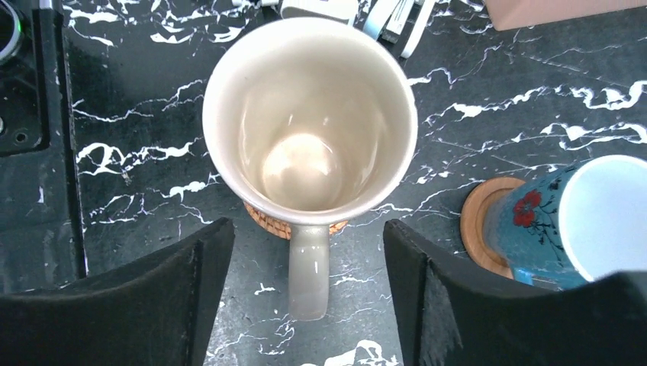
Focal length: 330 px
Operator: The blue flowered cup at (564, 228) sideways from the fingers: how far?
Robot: Right 142 millimetres.
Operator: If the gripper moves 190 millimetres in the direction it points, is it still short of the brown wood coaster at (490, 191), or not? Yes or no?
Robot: No.
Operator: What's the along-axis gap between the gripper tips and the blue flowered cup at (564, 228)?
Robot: 15 millimetres.
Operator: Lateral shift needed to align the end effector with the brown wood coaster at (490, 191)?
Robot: Right 156 millimetres.
